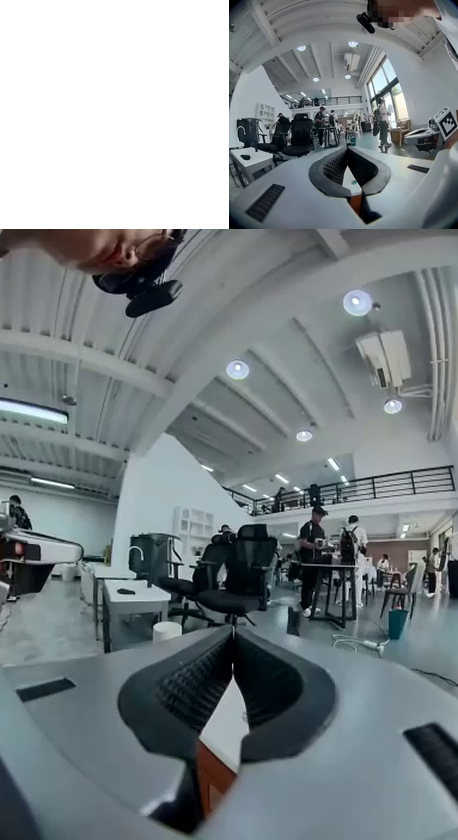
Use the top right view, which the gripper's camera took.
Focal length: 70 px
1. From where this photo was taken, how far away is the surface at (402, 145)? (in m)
1.59
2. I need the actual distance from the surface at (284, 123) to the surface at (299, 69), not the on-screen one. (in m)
6.52
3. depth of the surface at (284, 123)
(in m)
1.50
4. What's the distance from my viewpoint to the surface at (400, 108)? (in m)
2.83
